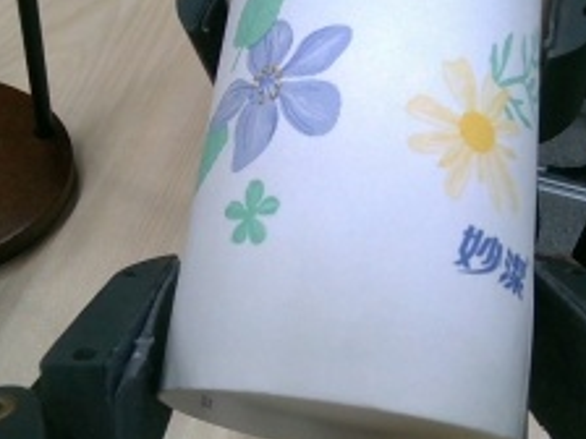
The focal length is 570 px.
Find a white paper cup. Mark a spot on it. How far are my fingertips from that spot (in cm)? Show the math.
Where the fingertips would meet: at (341, 296), depth: about 11.4 cm
White paper cup: at (351, 322), depth: about 8.0 cm
Forward = object depth - fingertip depth = 8.0 - 11.4 = -3.4 cm
Right of the fingertips: about -0.1 cm
Down from the fingertips: about 0.2 cm
Total distance = sqrt(forward^2 + right^2 + down^2) = sqrt((-3.4)^2 + (-0.1)^2 + 0.2^2) = 3.4 cm
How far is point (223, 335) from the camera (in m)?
0.086
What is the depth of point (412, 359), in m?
0.073
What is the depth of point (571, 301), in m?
0.082
